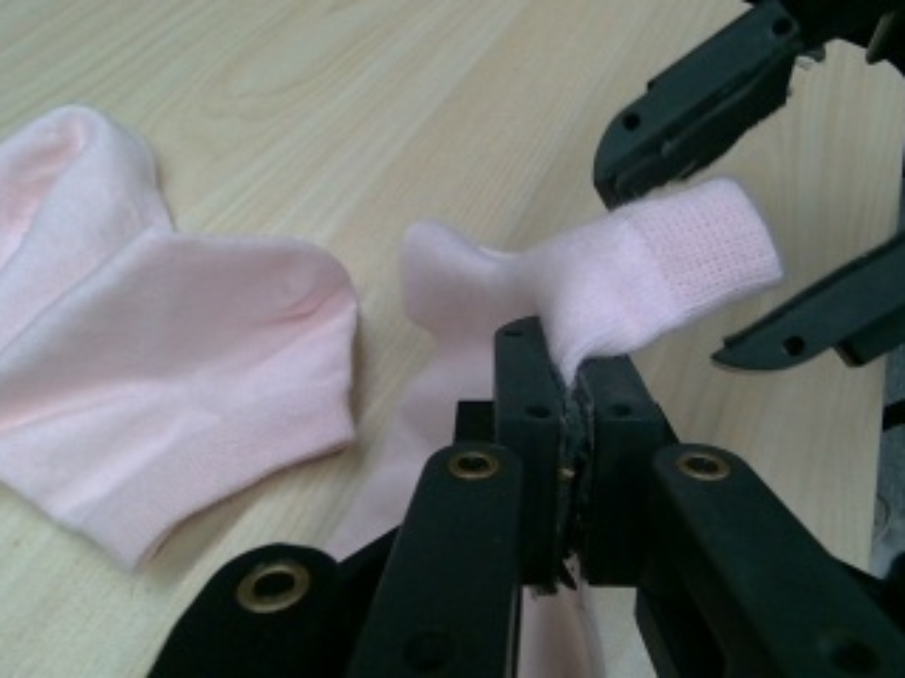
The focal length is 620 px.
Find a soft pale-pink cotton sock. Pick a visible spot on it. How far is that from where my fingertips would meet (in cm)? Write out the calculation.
Where the fingertips would meet: pixel (550, 380), depth ≈ 11.4 cm
Soft pale-pink cotton sock: pixel (128, 348), depth ≈ 15.5 cm
Forward = object depth − fingertip depth = 15.5 − 11.4 = 4.1 cm
Right of the fingertips ≈ -10.3 cm
Down from the fingertips ≈ -0.5 cm
Distance = √(forward² + right² + down²) = √(4.1² + (-10.3)² + (-0.5)²) = 11.1 cm
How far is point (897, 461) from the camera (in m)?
0.892
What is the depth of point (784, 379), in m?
0.203
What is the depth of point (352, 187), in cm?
21.7
